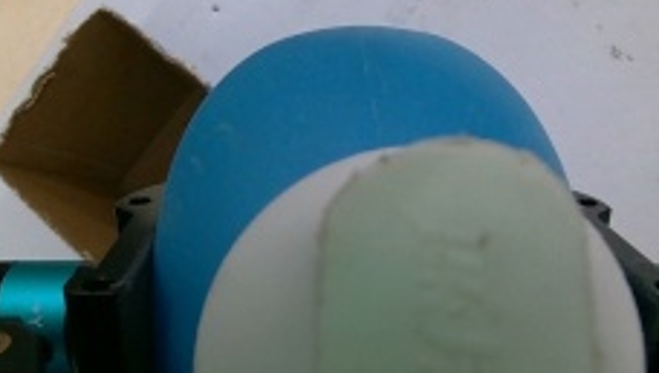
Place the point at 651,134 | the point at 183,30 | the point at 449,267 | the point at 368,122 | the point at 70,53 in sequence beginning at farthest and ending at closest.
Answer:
the point at 183,30 > the point at 651,134 > the point at 70,53 > the point at 368,122 > the point at 449,267

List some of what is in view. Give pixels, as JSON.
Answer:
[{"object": "bottle", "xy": [339, 146]}]

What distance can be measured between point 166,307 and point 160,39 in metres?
0.407

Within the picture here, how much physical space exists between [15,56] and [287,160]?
1.561 ft

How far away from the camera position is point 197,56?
1.498ft

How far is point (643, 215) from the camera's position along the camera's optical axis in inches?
16.69

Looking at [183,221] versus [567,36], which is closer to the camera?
[183,221]

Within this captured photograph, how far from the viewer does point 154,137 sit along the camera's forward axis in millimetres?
456

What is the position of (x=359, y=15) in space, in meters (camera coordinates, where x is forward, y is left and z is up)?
(0.449, -0.021, 0.120)

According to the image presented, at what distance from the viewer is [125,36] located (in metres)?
0.323

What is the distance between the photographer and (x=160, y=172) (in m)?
0.461

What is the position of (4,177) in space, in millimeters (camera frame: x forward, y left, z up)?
(290, 155, 4)

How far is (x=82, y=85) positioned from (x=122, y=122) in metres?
0.075

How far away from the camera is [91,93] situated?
338 millimetres

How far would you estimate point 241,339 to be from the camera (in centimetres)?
6.2

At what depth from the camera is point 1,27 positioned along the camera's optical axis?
48.4cm

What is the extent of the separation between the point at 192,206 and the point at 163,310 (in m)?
0.016

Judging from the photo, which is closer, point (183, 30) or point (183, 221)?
point (183, 221)
